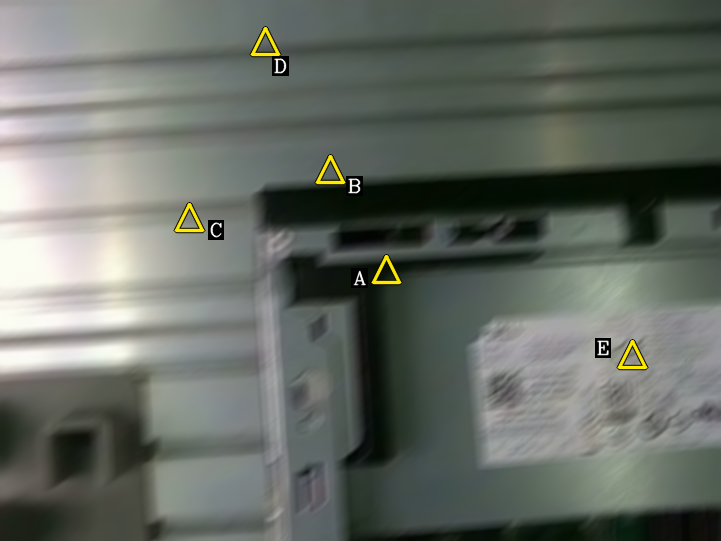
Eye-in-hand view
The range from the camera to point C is 0.37 metres.
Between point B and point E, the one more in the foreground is point E.
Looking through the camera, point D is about 0.39 metres away.
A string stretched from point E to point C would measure 0.23 metres.
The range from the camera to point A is 0.21 metres.
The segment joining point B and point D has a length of 0.08 metres.
